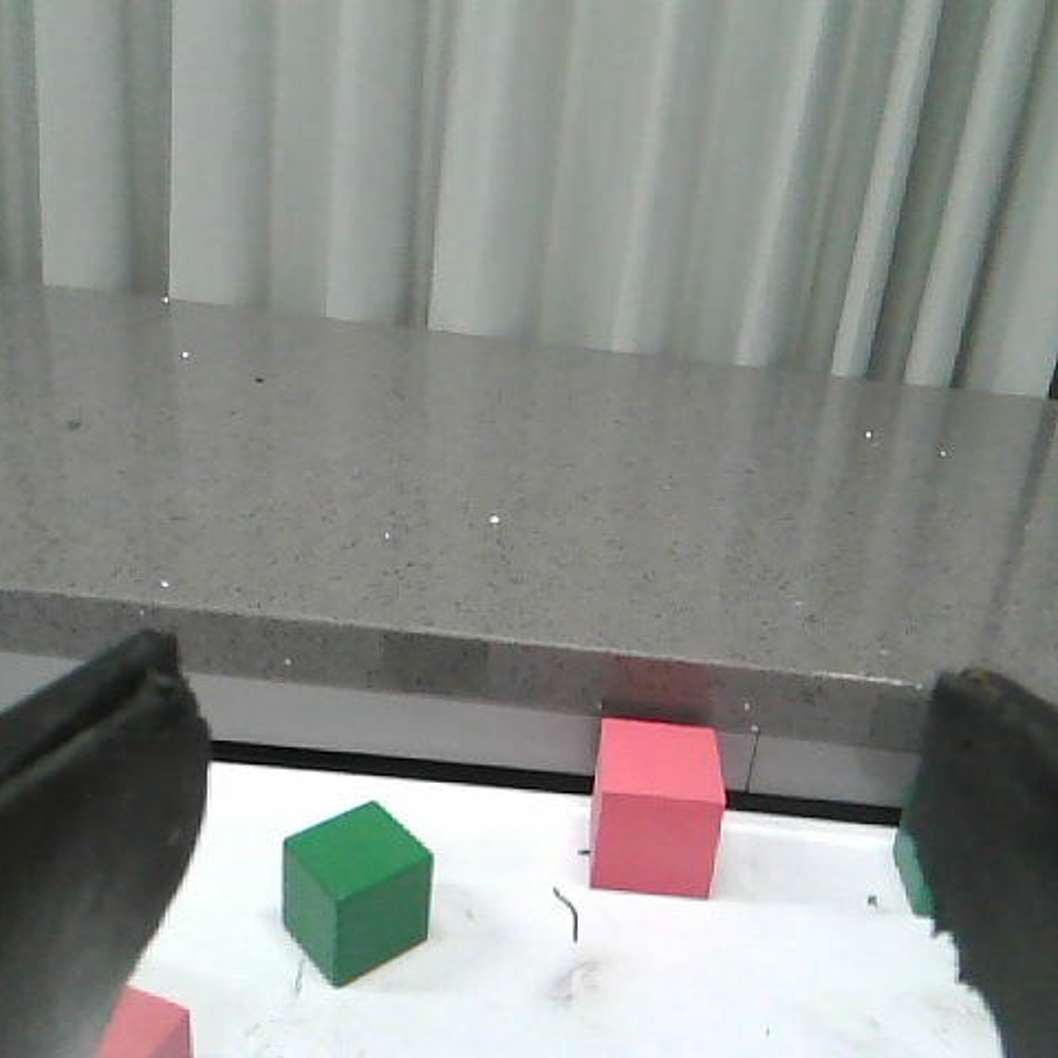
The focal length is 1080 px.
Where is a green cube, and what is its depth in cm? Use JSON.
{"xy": [355, 869], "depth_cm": 46.4}
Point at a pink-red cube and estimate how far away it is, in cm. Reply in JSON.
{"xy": [660, 792], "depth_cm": 51.5}
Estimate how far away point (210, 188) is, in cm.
110.8
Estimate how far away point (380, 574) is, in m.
0.615
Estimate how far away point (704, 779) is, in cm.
52.8
